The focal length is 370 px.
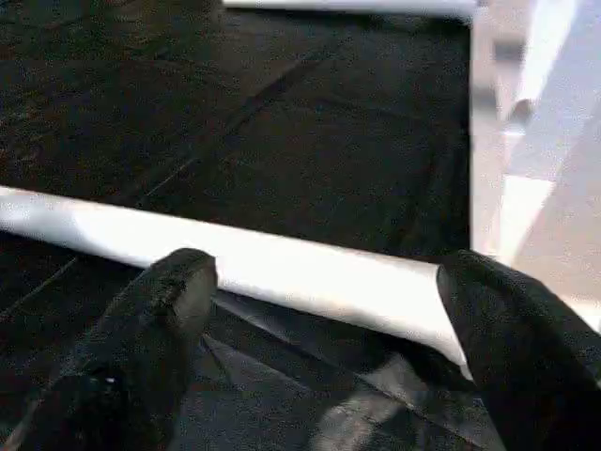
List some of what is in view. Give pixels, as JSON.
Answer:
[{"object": "leg", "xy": [310, 273]}]

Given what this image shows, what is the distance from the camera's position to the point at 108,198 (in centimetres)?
24.9

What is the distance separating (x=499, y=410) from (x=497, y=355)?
11 millimetres

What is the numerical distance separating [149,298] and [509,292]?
7.3cm

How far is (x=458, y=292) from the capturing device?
9.2 centimetres

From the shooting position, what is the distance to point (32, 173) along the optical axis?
27.3cm

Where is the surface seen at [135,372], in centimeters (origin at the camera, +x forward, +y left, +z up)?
(6.1, 2.8, -2.4)

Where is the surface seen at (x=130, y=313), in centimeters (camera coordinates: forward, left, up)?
(6.9, 3.2, -1.6)

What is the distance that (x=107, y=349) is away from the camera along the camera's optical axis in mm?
61

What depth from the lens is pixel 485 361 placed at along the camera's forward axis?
8.1cm

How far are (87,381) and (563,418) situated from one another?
0.076 m

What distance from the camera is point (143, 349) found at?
6.4 cm

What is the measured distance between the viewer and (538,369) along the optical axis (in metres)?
0.067

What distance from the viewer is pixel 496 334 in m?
0.079
